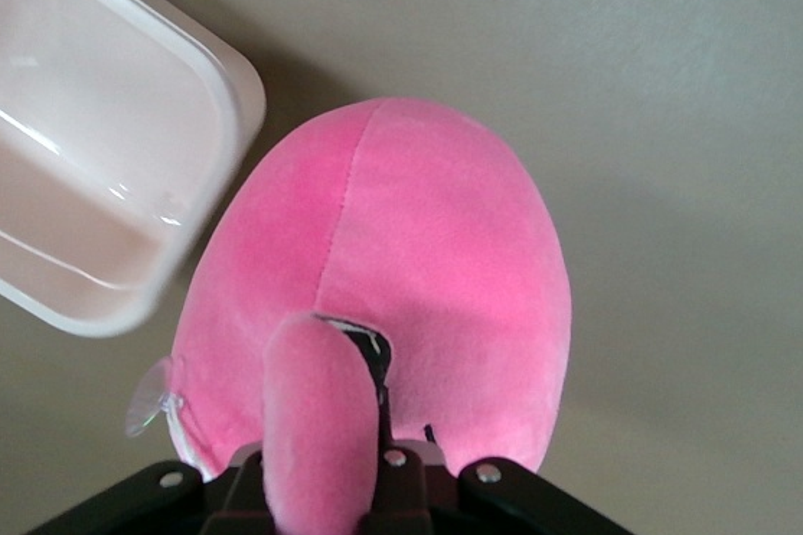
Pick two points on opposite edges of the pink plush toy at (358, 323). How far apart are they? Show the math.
True size ≈ 14.5 cm
Opposite edges: (173, 406), (556, 235)
Apparent size = √((556 - 173)² + (406 - 235)²) = 419 px
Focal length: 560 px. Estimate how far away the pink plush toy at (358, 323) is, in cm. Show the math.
Depth = focal length × true size / apparent size = 560 × 14.5 / 419 = 19.4 cm
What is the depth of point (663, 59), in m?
0.424
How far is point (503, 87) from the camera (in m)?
0.445
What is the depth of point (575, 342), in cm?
51.0
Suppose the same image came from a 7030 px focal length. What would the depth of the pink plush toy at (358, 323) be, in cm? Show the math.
Depth = focal length × true size / apparent size = 7030 × 14.5 / 419 = 243.3 cm
